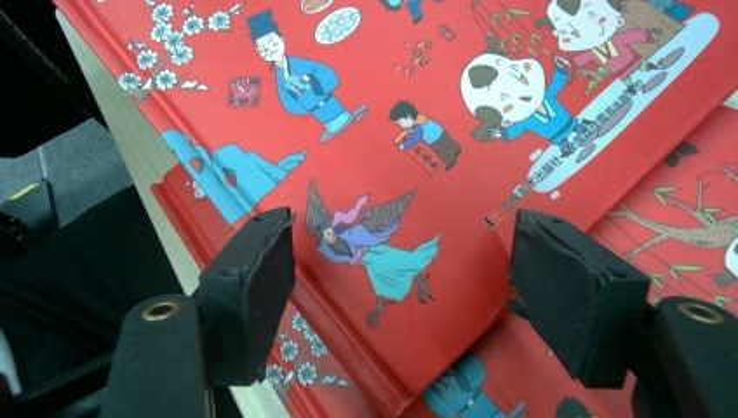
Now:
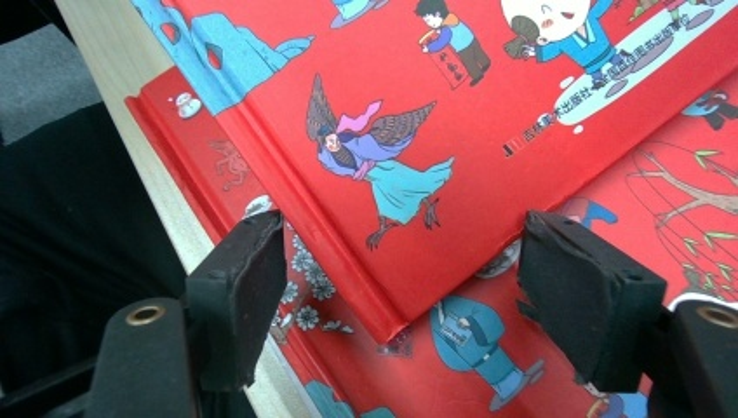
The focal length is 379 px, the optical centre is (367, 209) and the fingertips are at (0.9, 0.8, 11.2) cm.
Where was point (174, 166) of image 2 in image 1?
[191, 240]
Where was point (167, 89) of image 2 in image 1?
[185, 175]
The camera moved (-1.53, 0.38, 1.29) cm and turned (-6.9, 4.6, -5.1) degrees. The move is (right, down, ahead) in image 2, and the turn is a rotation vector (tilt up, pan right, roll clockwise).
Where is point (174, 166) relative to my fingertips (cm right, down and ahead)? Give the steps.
Same point in image 1: (191, 240)
Lens distortion: small
Corrected for the turn = (191, 240) rotated by (6.9, -4.6, 5.1) degrees = (152, 177)
Shift in x = 152 - 174 = -22 px
Pixels from centre = 152 - 367 = -215 px
Depth = (focal length · move right - pixels from centre · move ahead) / shift = (379 · (-1.53) - (-215) · 1.29) / (-22) = (-579.87 - (-277.35)) / (-22) = -302.52 / (-22) = 13.8 cm
Right of the camera = (x - centre x) · depth / focal length = (174 - 367) · 13.8 / 379 = -7.0 cm
Down from the camera = (y - centre y) · depth / focal length = (166 - 209) · 13.8 / 379 = -1.6 cm
From the fingertips = (right, down, depth) - fingertips = (-7.0, -1.6, 13.8) - (0.9, 0.8, 11.2) = (-7.9, -2.4, 2.6) cm
Would the fingertips close on that exact spot? no
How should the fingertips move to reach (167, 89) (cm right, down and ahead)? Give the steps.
Same point in image 1: (185, 175)
Lens distortion: small
Corrected for the turn = (185, 175) rotated by (6.9, -4.6, 5.1) degrees = (148, 107)
Shift in x = 148 - 167 = -19 px
Pixels from centre = 148 - 367 = -219 px
Depth = (focal length · move right - pixels from centre · move ahead) / shift = (379 · (-1.53) - (-219) · 1.29) / (-19) = (-579.87 - (-282.51)) / (-19) = -297.36 / (-19) = 15.7 cm
Right of the camera = (x - centre x) · depth / focal length = (167 - 367) · 15.7 / 379 = -8.3 cm
Down from the camera = (y - centre y) · depth / focal length = (89 - 209) · 15.7 / 379 = -5.0 cm
From the fingertips = (right, down, depth) - fingertips = (-8.3, -5.0, 15.7) - (0.9, 0.8, 11.2) = (-9.2, -5.8, 4.5) cm
Would the fingertips close on that exact spot? no
